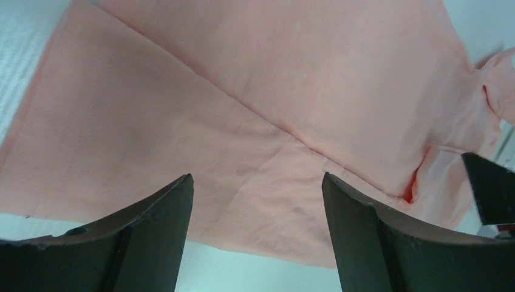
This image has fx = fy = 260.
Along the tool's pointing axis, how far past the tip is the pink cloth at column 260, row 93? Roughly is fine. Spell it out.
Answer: Seventy-nine millimetres.
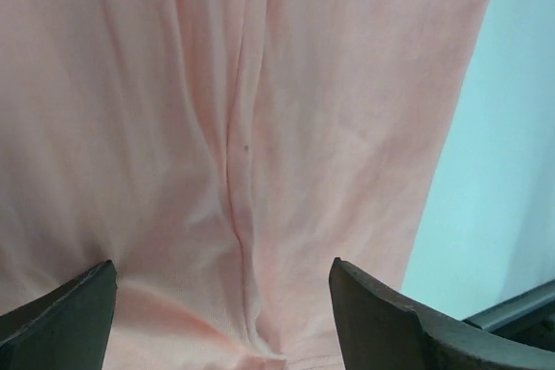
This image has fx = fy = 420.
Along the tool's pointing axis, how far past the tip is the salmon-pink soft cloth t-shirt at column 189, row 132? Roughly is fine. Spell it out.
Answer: Thirty-five millimetres.
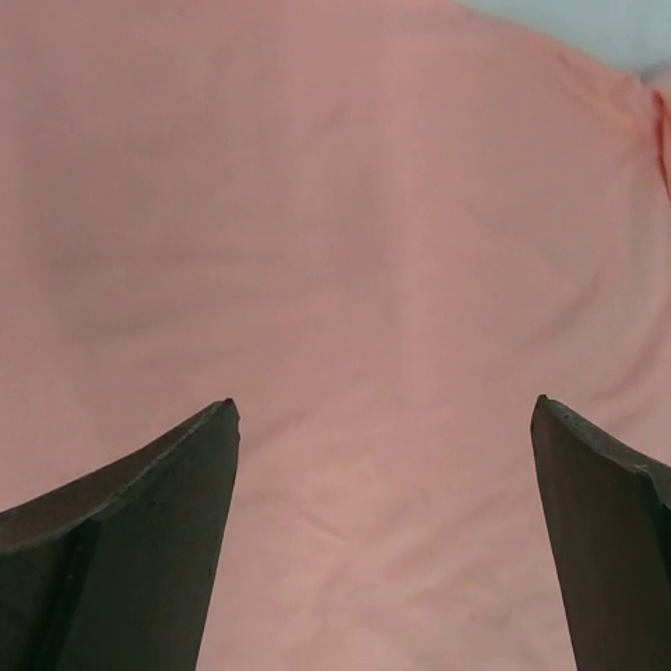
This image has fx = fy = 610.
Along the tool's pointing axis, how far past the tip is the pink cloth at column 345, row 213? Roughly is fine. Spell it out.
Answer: One hundred twenty-eight millimetres.
